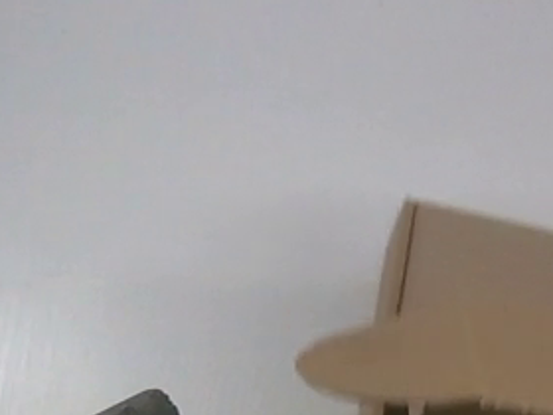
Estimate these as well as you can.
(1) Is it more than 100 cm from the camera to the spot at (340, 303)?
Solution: no
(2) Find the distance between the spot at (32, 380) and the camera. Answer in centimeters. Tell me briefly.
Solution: The depth of the spot at (32, 380) is 43.8 cm.
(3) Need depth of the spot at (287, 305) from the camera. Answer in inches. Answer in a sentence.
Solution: In camera coordinates, the spot at (287, 305) has a depth of 18.3 in.
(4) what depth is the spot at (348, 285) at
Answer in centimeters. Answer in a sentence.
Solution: The range from the camera to the spot at (348, 285) is 47.3 cm.
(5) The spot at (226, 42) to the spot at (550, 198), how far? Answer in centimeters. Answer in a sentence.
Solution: The actual distance between the spot at (226, 42) and the spot at (550, 198) is close to 21.9 cm.
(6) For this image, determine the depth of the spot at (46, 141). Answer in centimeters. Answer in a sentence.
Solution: The distance from the camera to the spot at (46, 141) is 50.5 cm.
